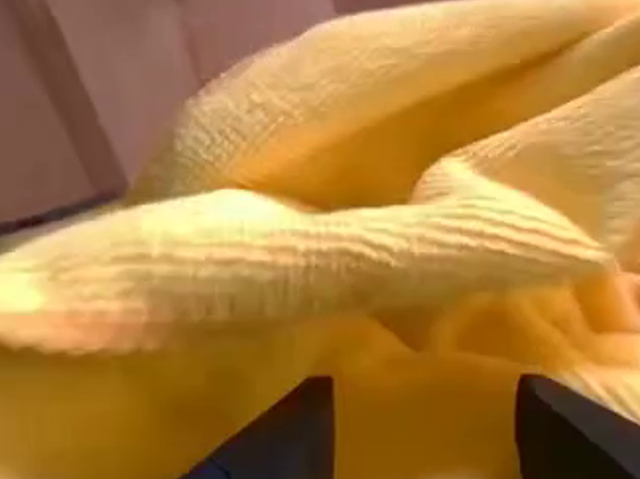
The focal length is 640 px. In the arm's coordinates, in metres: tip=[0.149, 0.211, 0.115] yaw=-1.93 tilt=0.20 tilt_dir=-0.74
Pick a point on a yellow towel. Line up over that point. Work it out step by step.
Yellow towel: pixel (383, 233)
Spot straight below the gripper: (435, 397)
Offset right in the image ≈ -0.011 m
Offset up in the image ≈ 0.029 m
Image right, in the arm's axes = (cos(yaw), sin(yaw)) = (cos(-1.93), sin(-1.93)) = (-0.352, -0.936)
Image up, in the arm's axes = (-sin(yaw), cos(yaw)) = (0.936, -0.352)
Move = offset right · image right + offset up · image up = -0.011 · (-0.352, -0.936) + 0.029 · (0.936, -0.352) = (0.031, 0.000) m
Target = tip + move = (0.149, 0.211) + (0.031, 0.000) = (0.180, 0.211) m
Length of the move = √(0.031² + 0.000²) = 0.031 m
Lined up before the move (within 0.02 m)? 0.031 ≥ 0.02, so no
